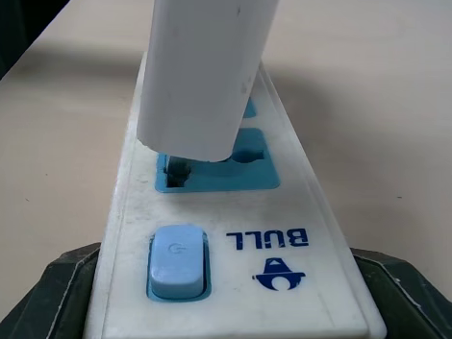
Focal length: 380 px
How wide does the hand have to open to take the blue switch at (174, 262)? In cm, please.
Answer:
1.2 cm
Please give distance of the blue socket at (248, 172) from the charger at (203, 61).
A. 5.2 cm B. 2.2 cm C. 3.4 cm
Answer:
C
What distance is the blue socket at (248, 172) from the camera at?
A. 4.8 cm B. 6.8 cm C. 3.4 cm D. 9.5 cm
Answer:
D
the depth at the charger at (203, 61)?
A. 9.8 cm B. 6.9 cm
Answer:
B
